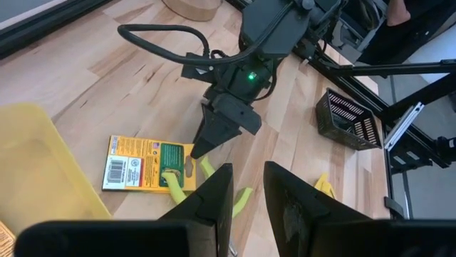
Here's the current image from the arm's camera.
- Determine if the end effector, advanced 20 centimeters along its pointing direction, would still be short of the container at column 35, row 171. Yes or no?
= No
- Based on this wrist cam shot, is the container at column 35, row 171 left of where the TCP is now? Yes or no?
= Yes
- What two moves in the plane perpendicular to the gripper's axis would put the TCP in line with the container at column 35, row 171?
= 22.8 centimeters to the left; 7.5 centimeters down
